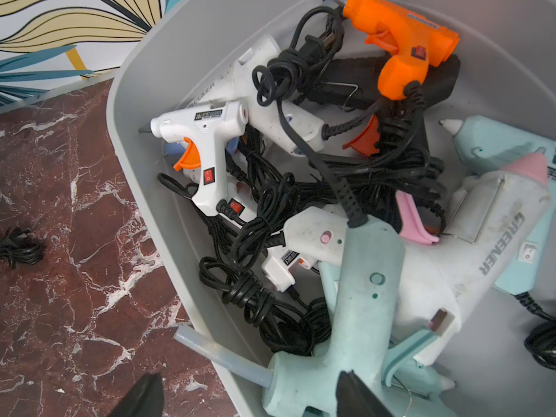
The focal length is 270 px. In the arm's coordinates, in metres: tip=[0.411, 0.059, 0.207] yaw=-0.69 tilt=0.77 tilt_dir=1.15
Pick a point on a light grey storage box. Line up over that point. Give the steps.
Light grey storage box: pixel (539, 55)
Going straight down, the gripper lands at: (290, 346)
Gap right in the image ~ 0.197 m
Gap up in the image ~ 0.201 m
Image right, in the arm's axes = (cos(yaw), sin(yaw)) = (cos(-0.69), sin(-0.69)) = (0.771, -0.637)
Image up, in the arm's axes = (-sin(yaw), cos(yaw)) = (0.637, 0.771)
Move = gap right * image right + gap up * image up = 0.197 * (0.771, -0.637) + 0.201 * (0.637, 0.771) = (0.280, 0.029) m
Goal = tip + move = (0.411, 0.059) + (0.280, 0.029) = (0.691, 0.088) m
Length of the move = sqrt(0.280**2 + 0.029**2) = 0.281 m
Lined up already (within 0.02 m)? 0.281 >= 0.02, so no
